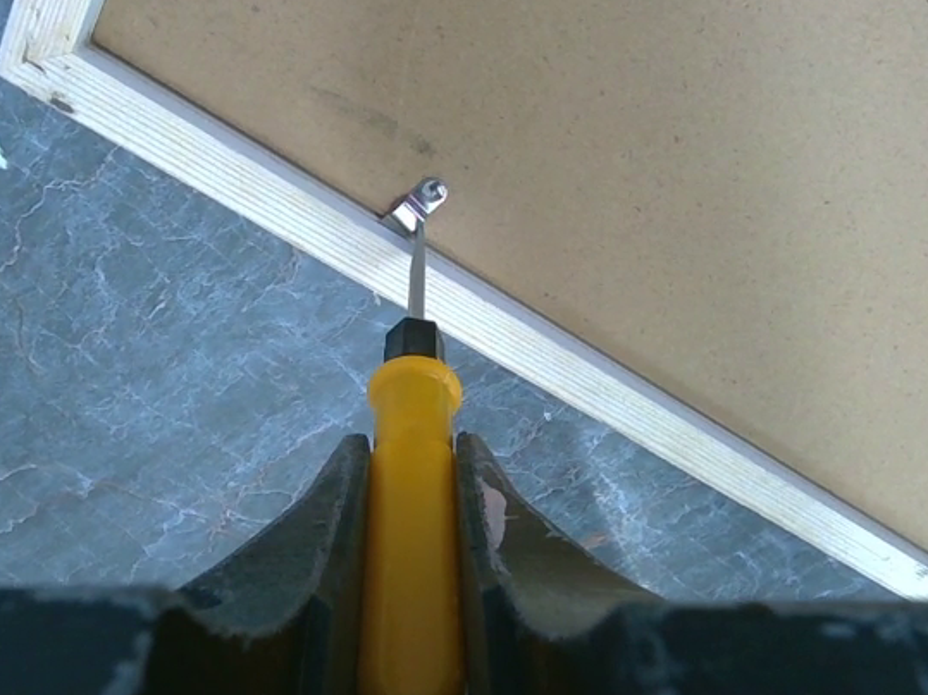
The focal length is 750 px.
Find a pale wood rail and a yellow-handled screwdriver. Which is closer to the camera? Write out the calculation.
Pale wood rail: pixel (543, 344), depth ≈ 21.3 cm
Yellow-handled screwdriver: pixel (412, 525), depth ≈ 11.1 cm
Compare the depths: 11.1 < 21.3
Closer: yellow-handled screwdriver
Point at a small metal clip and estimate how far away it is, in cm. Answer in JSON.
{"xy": [422, 202], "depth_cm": 19.7}
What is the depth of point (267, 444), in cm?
26.2
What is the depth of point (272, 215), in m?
0.188
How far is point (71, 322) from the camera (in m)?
0.235
